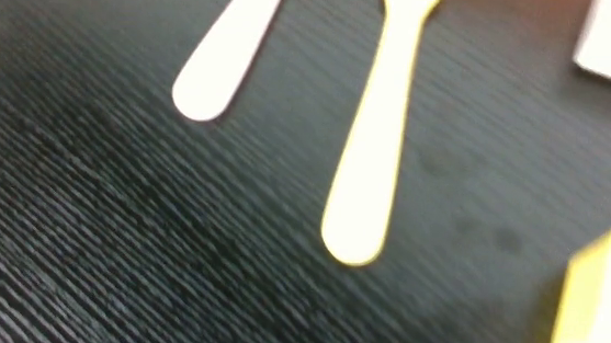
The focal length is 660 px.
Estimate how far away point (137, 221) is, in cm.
26.7
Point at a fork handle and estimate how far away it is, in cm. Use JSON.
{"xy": [374, 140], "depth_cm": 26.1}
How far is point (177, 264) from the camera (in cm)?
26.2
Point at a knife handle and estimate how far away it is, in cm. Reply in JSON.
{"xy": [227, 50], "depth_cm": 27.9}
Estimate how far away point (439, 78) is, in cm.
27.6
